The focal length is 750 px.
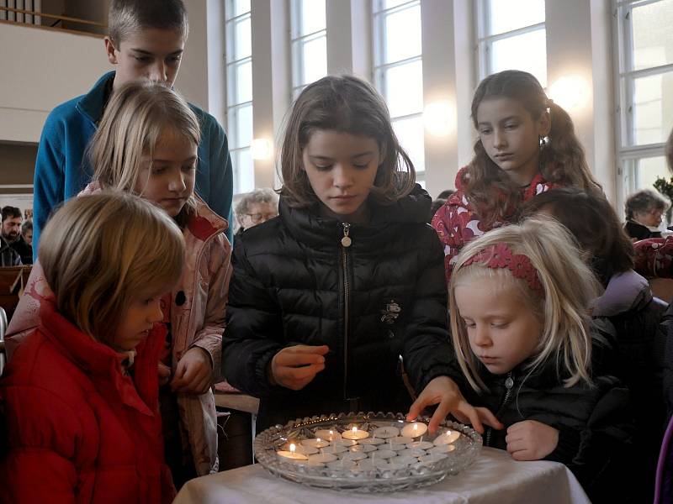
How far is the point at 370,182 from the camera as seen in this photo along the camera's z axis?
1795 millimetres

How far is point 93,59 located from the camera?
12820 mm

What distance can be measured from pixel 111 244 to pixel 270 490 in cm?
63

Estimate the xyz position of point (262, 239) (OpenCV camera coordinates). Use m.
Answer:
(-0.19, -0.03, 1.91)

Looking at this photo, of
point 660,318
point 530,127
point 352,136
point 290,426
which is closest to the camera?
point 290,426

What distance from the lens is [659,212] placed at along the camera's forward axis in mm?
6105

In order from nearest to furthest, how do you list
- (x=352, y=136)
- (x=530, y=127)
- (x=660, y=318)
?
(x=352, y=136) → (x=660, y=318) → (x=530, y=127)

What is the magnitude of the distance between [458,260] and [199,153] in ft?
3.25

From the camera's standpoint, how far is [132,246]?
1.55 m

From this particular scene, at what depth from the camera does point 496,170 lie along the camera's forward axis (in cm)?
269

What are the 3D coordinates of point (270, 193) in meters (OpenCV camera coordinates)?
(-0.54, -0.48, 6.15)

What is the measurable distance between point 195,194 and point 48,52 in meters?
11.5

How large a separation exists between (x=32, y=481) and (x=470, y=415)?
0.87 meters

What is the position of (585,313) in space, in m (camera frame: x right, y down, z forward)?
(0.59, 0.15, 1.76)

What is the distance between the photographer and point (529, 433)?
58.5 inches

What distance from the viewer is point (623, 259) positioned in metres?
2.23

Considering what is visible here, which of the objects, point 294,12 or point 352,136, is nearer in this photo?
point 352,136

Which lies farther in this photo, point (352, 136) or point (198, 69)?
point (198, 69)

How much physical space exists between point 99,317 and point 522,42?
885cm

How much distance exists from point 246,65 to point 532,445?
1318 centimetres

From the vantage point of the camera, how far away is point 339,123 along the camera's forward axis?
1.77m

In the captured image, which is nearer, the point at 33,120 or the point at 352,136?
the point at 352,136

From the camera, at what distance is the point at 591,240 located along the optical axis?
2.21m
